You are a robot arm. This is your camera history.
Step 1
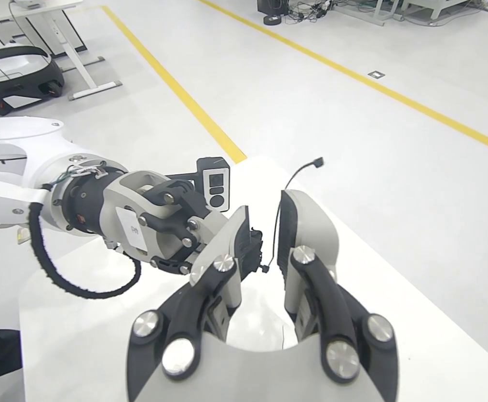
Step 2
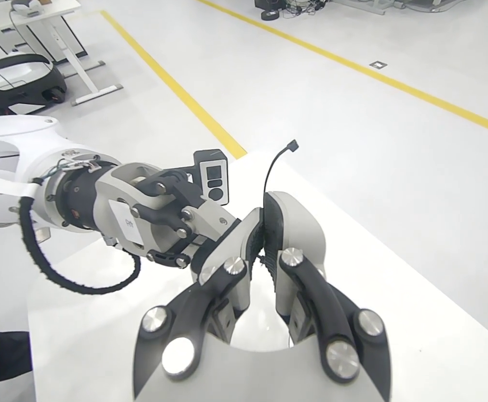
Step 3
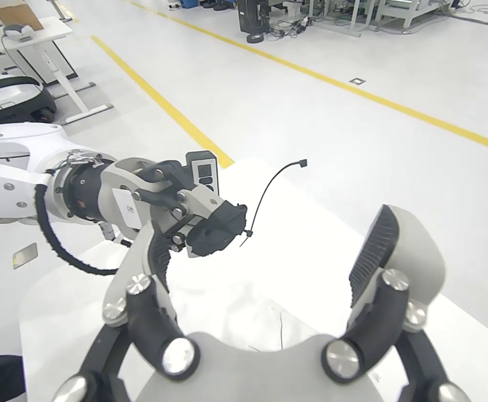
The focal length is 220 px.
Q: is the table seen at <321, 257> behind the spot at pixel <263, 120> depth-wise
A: nope
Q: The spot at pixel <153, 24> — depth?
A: 4.21 meters
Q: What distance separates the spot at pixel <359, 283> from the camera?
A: 0.08 meters
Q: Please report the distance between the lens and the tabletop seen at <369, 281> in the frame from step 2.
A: 0.37 meters
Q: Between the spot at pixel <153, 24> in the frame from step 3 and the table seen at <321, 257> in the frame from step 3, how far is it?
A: 5.38 meters
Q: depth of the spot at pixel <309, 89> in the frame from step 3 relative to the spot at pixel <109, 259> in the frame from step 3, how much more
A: 1.70 meters
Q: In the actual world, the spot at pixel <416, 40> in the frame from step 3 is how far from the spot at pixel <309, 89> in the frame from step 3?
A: 1.69 meters
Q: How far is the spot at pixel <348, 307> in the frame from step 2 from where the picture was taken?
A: 0.07 meters
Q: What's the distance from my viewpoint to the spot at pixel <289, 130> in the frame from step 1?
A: 1.71 meters
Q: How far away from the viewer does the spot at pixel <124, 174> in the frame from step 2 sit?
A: 0.17 meters
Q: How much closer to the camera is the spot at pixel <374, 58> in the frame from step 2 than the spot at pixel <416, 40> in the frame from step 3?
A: 0.44 meters
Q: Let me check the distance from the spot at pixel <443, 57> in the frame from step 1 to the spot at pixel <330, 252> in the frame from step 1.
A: 3.17 meters
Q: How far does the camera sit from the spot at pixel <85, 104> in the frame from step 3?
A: 2.38 meters
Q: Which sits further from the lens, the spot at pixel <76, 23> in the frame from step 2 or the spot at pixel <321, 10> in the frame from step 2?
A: the spot at pixel <76, 23> in the frame from step 2
